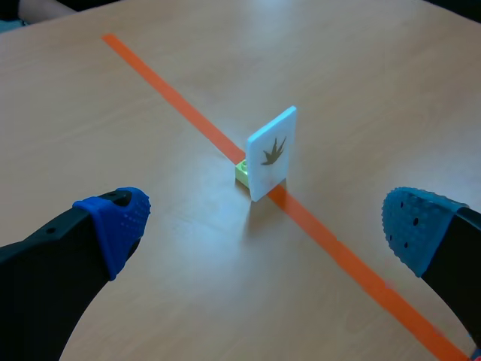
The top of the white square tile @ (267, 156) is 8.3 cm above the tabletop.
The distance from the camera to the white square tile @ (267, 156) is 26.0 cm.
